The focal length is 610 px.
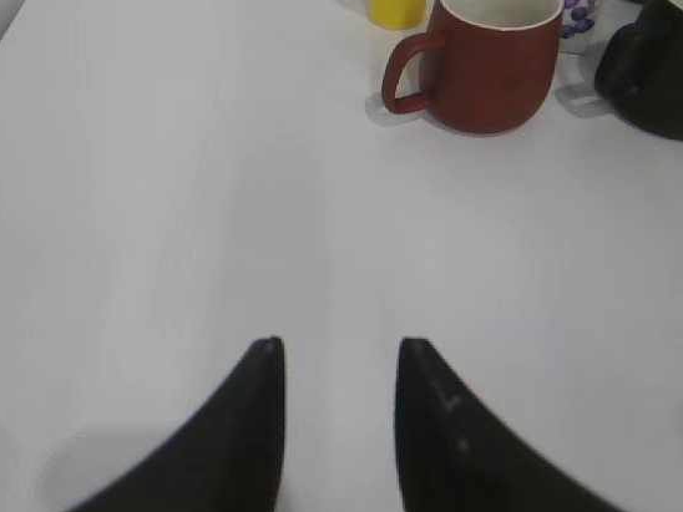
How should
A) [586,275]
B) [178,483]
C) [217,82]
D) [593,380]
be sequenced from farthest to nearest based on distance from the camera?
[217,82], [586,275], [593,380], [178,483]

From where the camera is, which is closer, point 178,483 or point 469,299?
point 178,483

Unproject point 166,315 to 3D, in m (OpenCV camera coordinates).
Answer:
(-0.094, 0.032, 0.329)

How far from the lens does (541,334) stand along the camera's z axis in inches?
12.81

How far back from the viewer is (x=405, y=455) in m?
0.110

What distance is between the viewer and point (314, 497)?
0.900 ft

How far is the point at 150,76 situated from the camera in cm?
46.1

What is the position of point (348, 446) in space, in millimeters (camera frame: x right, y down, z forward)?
(3, 87, 288)

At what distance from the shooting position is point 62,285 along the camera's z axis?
340mm

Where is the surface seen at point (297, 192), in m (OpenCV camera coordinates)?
(-0.028, -0.040, 0.386)

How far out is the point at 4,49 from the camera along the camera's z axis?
0.481m

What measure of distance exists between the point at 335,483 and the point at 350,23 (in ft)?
1.234

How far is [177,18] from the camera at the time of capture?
0.512m

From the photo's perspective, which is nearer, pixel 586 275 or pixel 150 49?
pixel 586 275

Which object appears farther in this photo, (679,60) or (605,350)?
(679,60)

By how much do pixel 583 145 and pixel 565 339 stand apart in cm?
15.6

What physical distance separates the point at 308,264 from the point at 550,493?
283 millimetres

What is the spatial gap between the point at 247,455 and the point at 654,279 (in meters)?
0.325

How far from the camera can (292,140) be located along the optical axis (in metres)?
0.417

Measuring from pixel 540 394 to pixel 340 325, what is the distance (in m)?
0.103

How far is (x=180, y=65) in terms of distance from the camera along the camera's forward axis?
0.470m

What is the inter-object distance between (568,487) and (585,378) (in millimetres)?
256

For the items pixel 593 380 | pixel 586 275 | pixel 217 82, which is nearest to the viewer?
pixel 593 380
